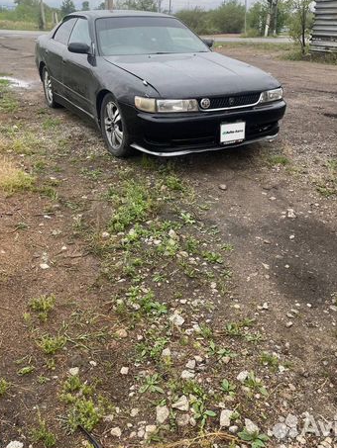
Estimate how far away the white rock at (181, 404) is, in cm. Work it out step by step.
Opposite edges: (171, 404), (189, 404)
Physical size ~ 7.7 cm
Size in the image = 189 - 171 = 18 px
Focal length ~ 420 px
Distance = focal length * physical size / size in the image = 420 * 7.7 / 18 = 179.7 cm
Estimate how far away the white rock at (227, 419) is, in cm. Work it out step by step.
Opposite edges: (228, 409), (222, 427)
Physical size ~ 8.2 cm
Size in the image = sqrt((228 - 222)**2 + (427 - 409)**2) = 19 px
Distance = focal length * physical size / size in the image = 420 * 8.2 / 19 = 181.3 cm
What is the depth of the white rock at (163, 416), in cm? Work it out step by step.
Opposite edges: (162, 405), (162, 423)
Physical size ~ 7.8 cm
Size in the image = 423 - 405 = 18 px
Distance = focal length * physical size / size in the image = 420 * 7.8 / 18 = 182.0 cm
